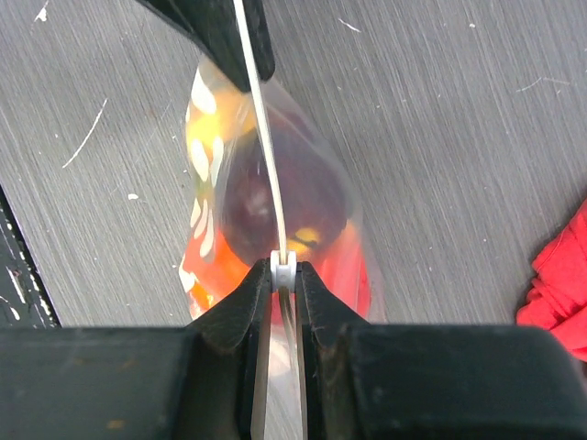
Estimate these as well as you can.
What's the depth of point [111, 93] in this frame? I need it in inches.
13.6 in.
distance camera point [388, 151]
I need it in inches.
14.2 in.
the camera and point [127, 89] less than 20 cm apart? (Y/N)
N.
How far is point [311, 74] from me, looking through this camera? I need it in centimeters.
35.2 cm.
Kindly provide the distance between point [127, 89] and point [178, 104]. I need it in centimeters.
5.0 cm.
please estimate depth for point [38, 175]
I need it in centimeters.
34.9 cm.
